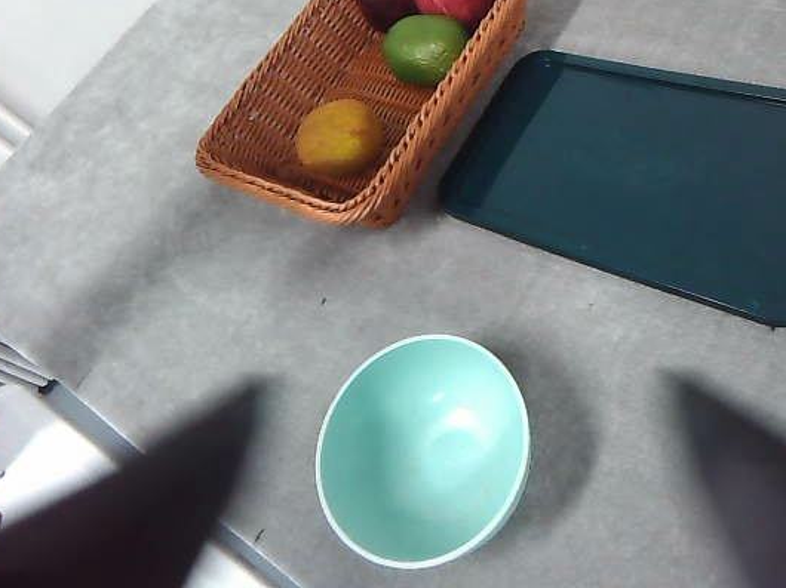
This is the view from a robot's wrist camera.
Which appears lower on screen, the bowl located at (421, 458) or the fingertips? The bowl located at (421, 458) is lower in the 2D image.
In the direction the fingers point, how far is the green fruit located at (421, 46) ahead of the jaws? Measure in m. Roughly 0.425 m ahead of the tips.
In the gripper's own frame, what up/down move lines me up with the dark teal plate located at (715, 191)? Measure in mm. Move 59 mm down.
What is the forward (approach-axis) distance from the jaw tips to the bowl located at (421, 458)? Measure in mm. Close to 222 mm.
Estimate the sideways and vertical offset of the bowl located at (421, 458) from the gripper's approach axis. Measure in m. Move the gripper 0.029 m to the left and 0.202 m down.
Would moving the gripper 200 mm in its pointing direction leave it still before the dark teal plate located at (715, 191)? Yes.
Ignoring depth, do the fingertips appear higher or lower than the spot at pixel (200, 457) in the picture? The fingertips are higher in the picture.
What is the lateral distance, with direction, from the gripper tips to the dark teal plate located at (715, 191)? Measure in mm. Maybe 157 mm to the right.
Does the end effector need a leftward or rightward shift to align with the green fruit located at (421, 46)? Confirmed: left.
